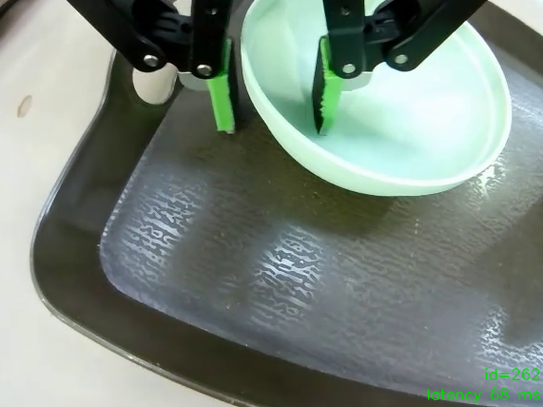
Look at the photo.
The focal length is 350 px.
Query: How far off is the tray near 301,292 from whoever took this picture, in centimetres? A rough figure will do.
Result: 14
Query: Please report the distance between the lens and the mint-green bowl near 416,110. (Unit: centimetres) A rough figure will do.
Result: 17
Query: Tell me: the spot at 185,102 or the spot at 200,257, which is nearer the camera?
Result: spot at 200,257
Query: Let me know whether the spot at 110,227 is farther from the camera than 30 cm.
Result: nope
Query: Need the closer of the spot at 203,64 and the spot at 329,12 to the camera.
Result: spot at 329,12
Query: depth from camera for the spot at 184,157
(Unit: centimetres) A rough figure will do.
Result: 16
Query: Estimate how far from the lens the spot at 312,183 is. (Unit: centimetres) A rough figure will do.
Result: 16
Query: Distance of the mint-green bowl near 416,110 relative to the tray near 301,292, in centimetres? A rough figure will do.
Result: 11
